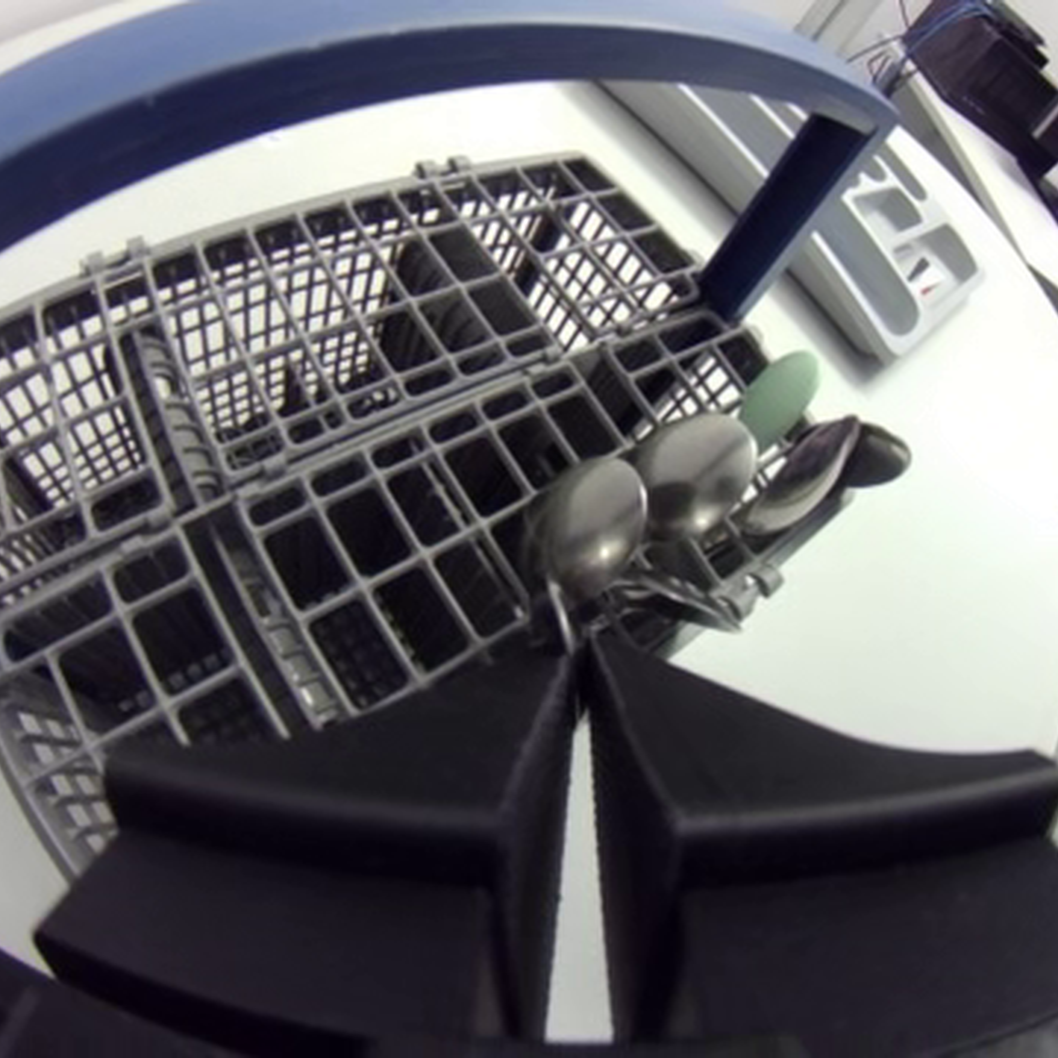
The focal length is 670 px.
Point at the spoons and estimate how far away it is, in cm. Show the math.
Pixel: (630, 504)
Edge pixels: (536, 514), (622, 572)
Apparent size = √((622 - 536)² + (572 - 514)²) = 104 px
True size ≈ 1.9 cm
Depth = focal length × true size / apparent size = 670 × 1.9 / 104 = 12.2 cm
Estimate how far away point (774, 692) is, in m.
0.288
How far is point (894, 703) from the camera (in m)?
0.314
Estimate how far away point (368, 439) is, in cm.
13.5
